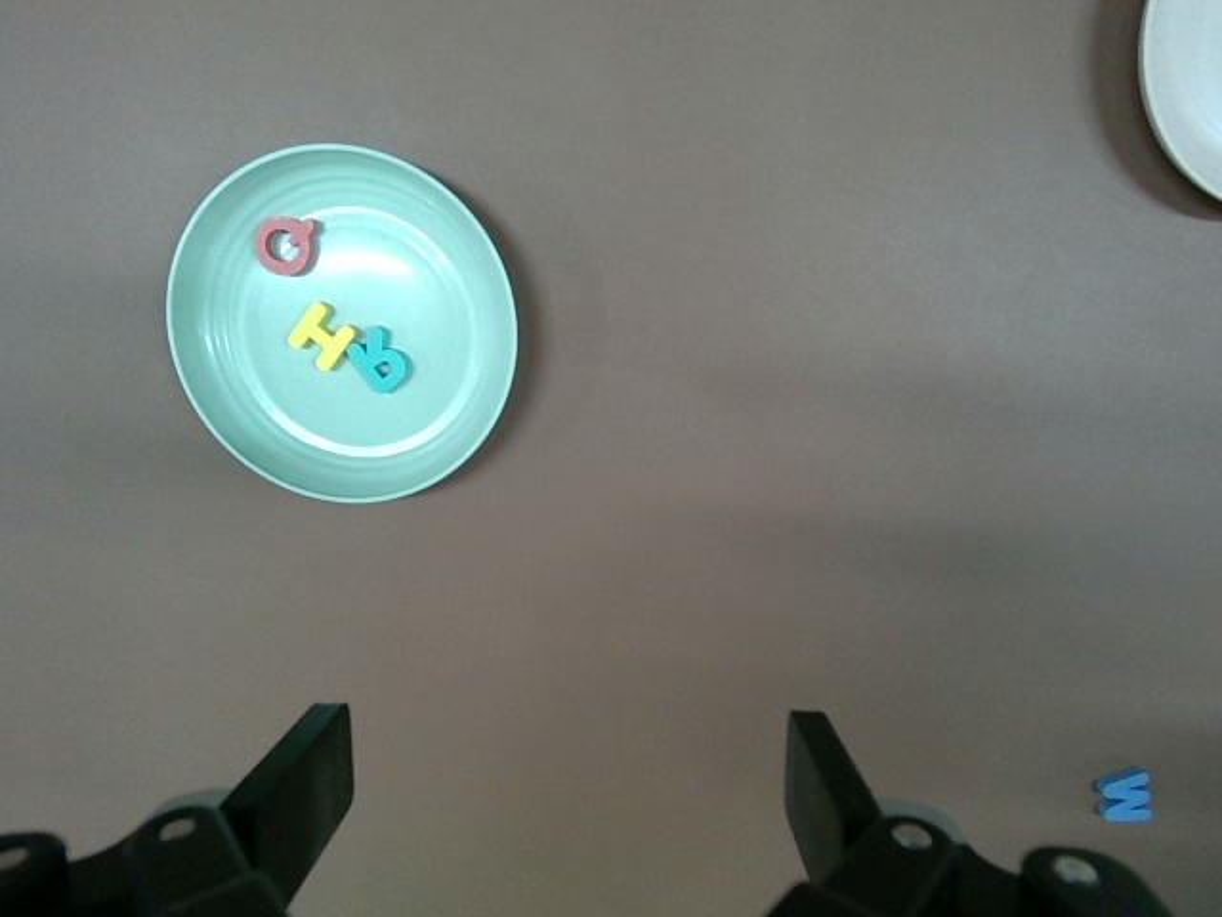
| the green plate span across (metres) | 0.196 |
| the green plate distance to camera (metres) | 0.423 |
